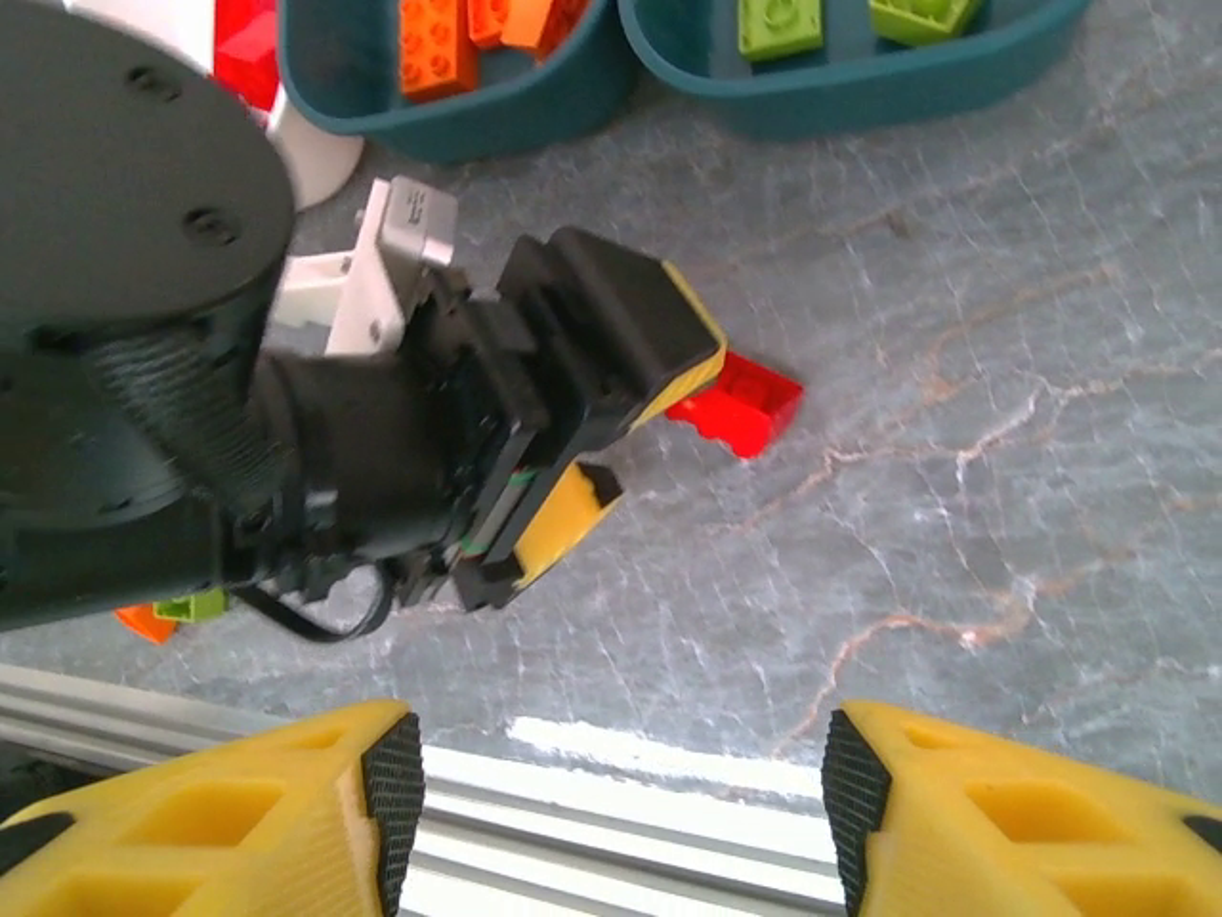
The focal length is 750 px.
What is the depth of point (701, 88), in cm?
25.1
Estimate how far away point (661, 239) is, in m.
0.33
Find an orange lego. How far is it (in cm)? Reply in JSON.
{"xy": [527, 33], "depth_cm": 31.8}
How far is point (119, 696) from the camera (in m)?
0.45
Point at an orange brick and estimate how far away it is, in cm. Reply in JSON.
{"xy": [440, 65], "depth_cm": 34.8}
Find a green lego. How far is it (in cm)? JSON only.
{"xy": [799, 33], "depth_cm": 29.2}
